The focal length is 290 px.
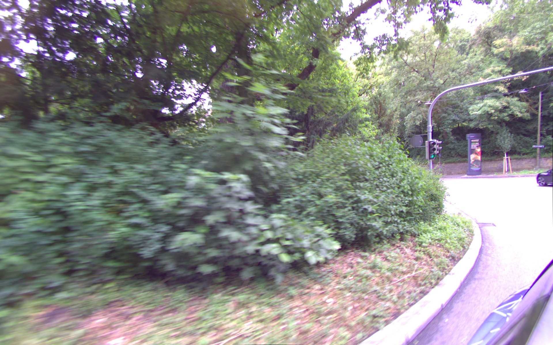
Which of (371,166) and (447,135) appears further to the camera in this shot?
(447,135)

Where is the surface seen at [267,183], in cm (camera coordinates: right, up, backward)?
(-8, -19, -398)

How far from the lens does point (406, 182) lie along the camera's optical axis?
595 cm

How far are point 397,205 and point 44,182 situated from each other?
16.4ft

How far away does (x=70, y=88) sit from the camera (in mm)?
5252

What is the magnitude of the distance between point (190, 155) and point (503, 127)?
1617 inches

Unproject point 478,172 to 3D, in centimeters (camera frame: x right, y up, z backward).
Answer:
(2370, -40, -3292)

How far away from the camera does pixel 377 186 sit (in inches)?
229

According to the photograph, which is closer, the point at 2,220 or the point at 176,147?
the point at 2,220

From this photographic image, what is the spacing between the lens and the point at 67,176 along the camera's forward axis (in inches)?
101

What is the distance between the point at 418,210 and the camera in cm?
608

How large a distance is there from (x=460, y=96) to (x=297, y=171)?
4799 cm

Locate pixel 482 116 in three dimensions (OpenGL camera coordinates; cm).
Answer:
(2311, 561, -3157)

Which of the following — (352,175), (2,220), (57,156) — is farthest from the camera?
(352,175)

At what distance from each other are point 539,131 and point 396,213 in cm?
4139

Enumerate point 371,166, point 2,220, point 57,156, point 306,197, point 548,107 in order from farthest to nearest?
1. point 548,107
2. point 371,166
3. point 306,197
4. point 57,156
5. point 2,220

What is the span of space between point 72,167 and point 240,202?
78.6 inches

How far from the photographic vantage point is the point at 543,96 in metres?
36.4

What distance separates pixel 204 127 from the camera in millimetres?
9531

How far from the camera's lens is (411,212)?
6.36 metres

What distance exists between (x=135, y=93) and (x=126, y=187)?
274 centimetres

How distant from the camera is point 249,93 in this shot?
306 cm

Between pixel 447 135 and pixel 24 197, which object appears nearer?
pixel 24 197
